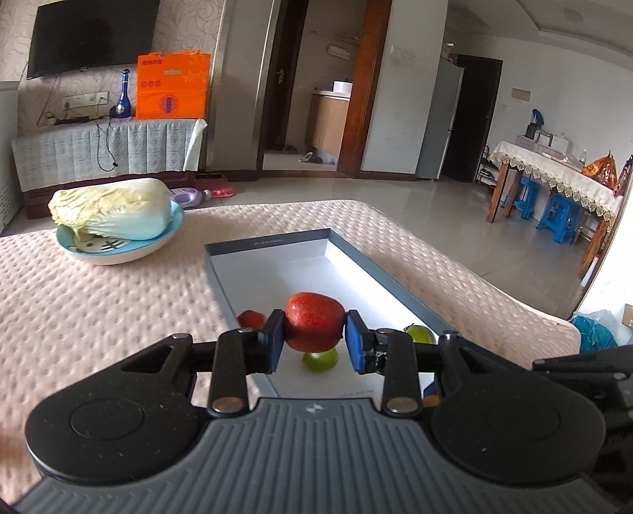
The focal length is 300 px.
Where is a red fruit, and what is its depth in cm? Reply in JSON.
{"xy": [315, 318], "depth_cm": 13.7}
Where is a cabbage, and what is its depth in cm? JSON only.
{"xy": [126, 209], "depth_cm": 32.2}
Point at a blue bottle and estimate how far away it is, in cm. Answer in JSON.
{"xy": [122, 109], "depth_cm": 136.7}
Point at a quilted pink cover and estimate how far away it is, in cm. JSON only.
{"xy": [71, 318], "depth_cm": 22.2}
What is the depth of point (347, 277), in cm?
37.2
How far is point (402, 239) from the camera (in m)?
0.512
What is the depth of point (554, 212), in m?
2.594
